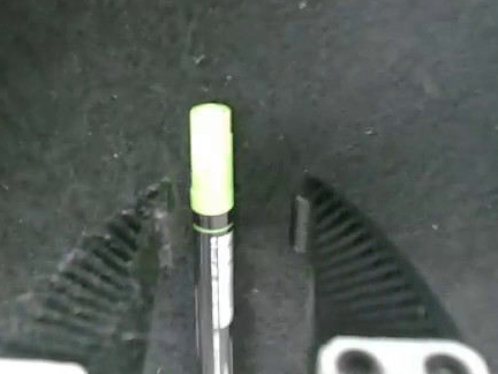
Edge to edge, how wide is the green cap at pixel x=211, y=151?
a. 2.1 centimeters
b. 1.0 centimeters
b.

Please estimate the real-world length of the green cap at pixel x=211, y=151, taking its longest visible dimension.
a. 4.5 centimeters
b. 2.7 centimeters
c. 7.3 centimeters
b.

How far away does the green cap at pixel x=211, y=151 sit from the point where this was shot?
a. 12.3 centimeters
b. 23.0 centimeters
a.

